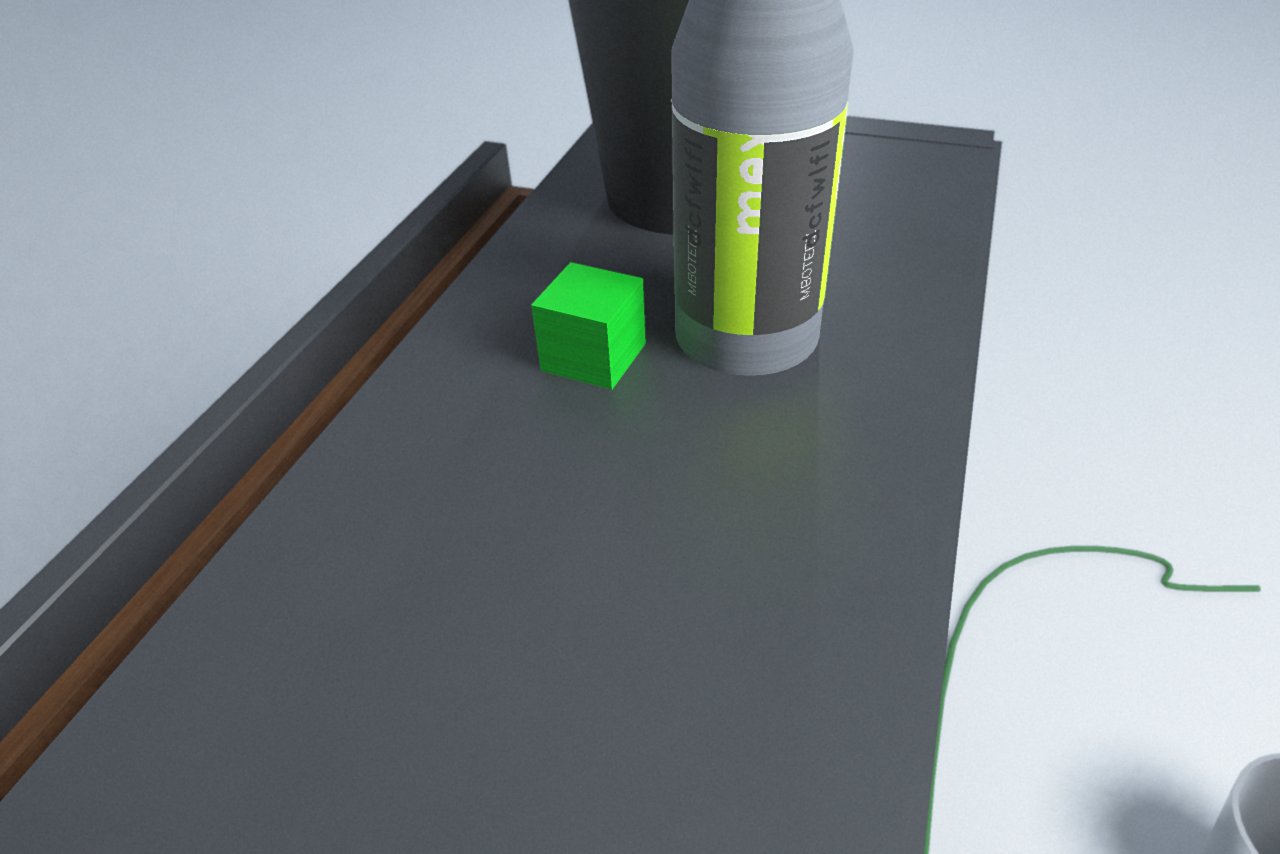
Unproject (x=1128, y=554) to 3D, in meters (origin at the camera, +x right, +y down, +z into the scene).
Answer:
(0.399, 0.104, 0.737)

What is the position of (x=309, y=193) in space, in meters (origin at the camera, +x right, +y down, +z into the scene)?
(-0.461, -0.326, 1.259)

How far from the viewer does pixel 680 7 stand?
267 millimetres

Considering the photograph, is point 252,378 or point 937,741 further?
point 937,741

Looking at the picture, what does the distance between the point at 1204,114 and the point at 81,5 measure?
7.085 feet

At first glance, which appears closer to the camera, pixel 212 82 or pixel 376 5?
pixel 212 82

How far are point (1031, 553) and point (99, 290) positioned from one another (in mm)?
1074

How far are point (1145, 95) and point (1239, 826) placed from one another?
1257mm

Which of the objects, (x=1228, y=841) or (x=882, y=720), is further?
(x=1228, y=841)

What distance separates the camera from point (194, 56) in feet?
5.493

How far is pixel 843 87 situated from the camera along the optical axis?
0.723 ft

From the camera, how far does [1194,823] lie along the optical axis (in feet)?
1.900

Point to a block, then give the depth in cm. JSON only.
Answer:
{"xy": [590, 324], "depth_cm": 25.3}

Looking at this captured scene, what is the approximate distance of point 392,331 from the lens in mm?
361

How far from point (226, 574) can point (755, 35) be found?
179 mm

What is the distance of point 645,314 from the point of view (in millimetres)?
293

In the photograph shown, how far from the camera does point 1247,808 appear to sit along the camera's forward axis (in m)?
0.530

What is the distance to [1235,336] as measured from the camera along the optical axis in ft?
3.104
